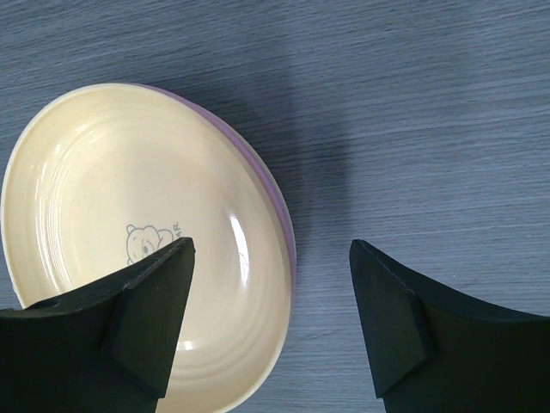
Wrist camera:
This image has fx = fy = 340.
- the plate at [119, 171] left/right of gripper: left
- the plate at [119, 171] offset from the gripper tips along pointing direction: 7.0 centimeters
